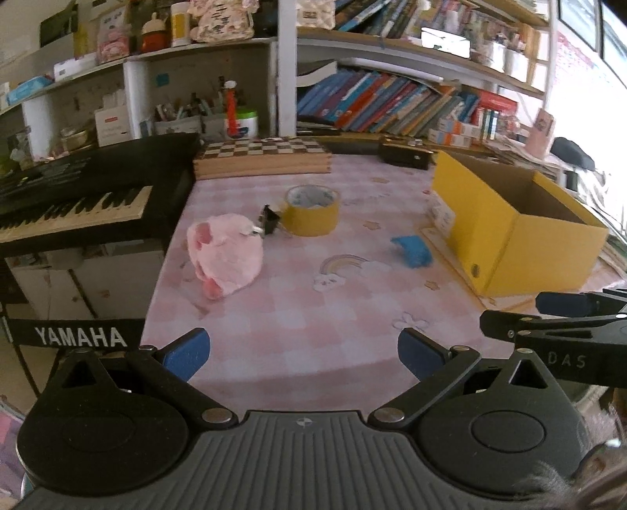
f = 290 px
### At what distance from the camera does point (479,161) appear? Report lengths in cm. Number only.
41.7

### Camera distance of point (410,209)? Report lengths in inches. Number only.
19.5

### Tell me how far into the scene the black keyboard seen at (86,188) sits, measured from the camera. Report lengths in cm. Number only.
49.4

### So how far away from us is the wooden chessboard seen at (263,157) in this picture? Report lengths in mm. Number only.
571

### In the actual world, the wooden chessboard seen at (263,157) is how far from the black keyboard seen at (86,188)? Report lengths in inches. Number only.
15.6

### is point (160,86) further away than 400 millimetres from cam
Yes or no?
Yes.

